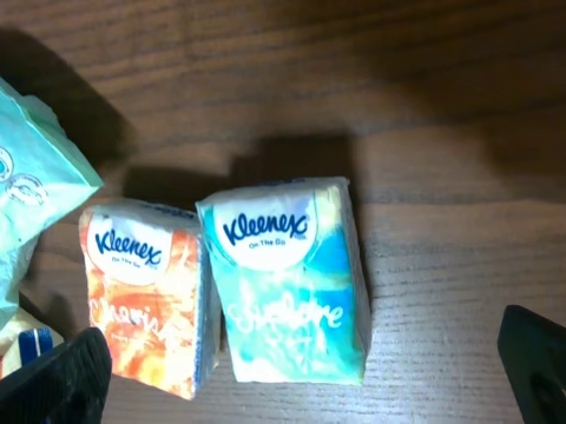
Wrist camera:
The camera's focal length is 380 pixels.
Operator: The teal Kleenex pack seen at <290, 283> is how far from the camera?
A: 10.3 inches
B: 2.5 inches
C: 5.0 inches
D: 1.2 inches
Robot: C
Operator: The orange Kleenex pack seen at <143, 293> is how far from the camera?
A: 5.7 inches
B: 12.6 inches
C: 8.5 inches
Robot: A
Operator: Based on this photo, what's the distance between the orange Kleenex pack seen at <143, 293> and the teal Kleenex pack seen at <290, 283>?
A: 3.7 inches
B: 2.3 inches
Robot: B
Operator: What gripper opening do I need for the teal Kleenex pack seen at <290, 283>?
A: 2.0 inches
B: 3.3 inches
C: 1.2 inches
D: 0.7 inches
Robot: A
